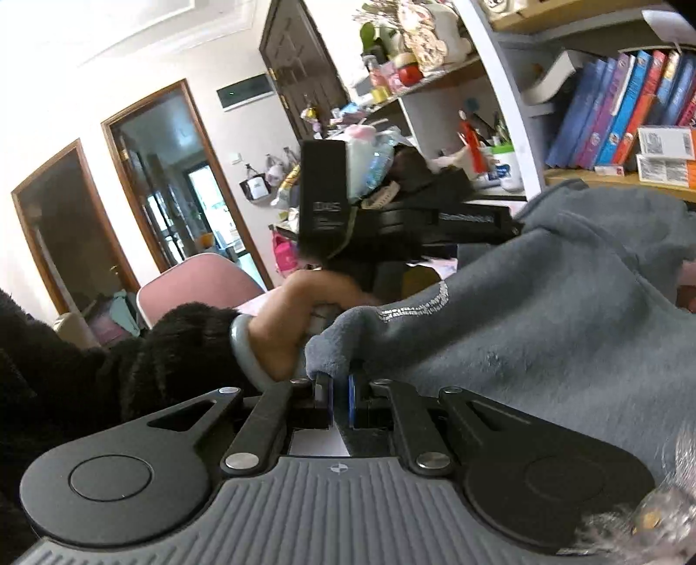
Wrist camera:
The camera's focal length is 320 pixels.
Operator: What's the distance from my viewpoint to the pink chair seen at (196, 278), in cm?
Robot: 78.6cm
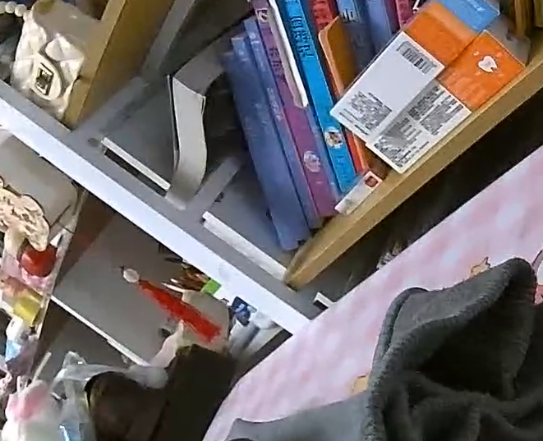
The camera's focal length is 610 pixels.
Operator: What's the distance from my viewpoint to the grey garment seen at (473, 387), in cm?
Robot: 12.5cm
